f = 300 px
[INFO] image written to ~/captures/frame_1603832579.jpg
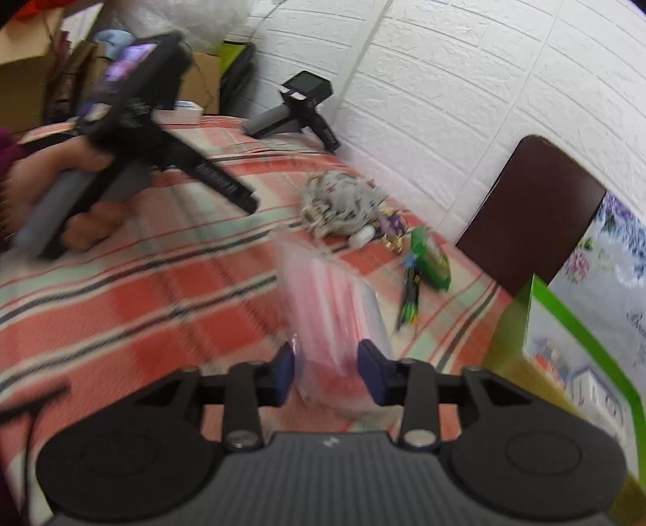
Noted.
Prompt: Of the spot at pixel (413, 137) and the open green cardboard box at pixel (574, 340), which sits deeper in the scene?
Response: the spot at pixel (413, 137)

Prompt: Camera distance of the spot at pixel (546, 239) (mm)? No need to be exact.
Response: about 378 millimetres

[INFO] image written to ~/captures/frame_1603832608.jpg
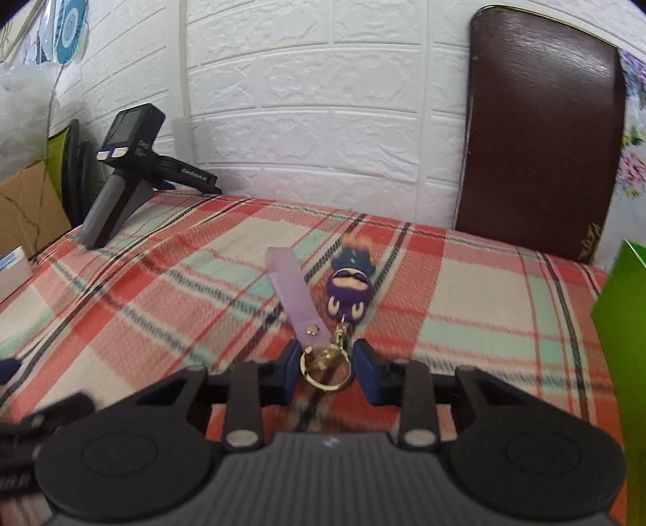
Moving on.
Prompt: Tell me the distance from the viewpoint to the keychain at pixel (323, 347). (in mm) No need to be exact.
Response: about 139 millimetres

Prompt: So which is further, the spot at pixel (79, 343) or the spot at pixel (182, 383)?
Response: the spot at pixel (79, 343)

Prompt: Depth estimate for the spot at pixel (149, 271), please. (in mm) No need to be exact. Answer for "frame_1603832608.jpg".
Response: about 217 millimetres

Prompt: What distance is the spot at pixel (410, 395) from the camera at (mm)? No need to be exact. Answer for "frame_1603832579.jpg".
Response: about 75 millimetres

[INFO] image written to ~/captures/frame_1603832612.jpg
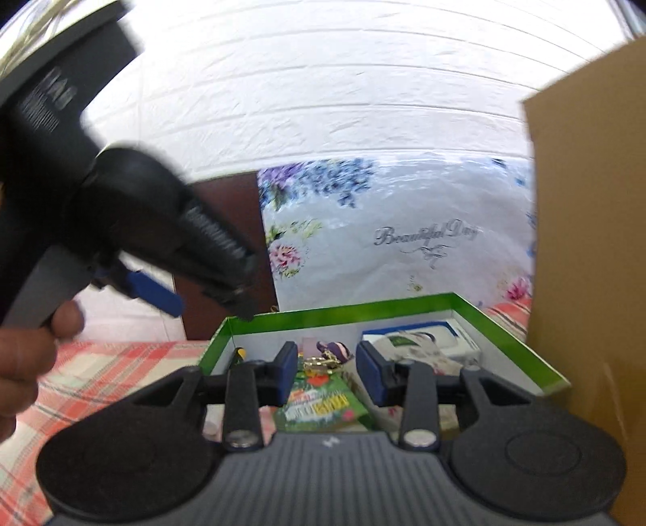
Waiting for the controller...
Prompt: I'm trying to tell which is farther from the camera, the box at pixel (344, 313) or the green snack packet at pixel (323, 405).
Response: the box

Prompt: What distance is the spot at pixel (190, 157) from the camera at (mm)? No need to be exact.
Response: about 401 millimetres

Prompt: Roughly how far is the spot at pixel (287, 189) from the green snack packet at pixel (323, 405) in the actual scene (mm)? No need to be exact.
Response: about 303 millimetres

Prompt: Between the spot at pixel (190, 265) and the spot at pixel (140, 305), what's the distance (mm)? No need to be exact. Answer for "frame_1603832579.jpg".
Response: about 53 millimetres

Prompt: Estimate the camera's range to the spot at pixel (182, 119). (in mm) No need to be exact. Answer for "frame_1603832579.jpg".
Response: about 402 millimetres

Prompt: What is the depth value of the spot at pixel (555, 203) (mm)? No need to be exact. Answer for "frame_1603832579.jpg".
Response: about 355 millimetres

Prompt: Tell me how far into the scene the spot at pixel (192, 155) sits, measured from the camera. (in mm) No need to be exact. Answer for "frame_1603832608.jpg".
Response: about 380 millimetres

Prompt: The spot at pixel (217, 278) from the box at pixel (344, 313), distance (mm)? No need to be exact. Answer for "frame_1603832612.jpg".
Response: about 229 millimetres

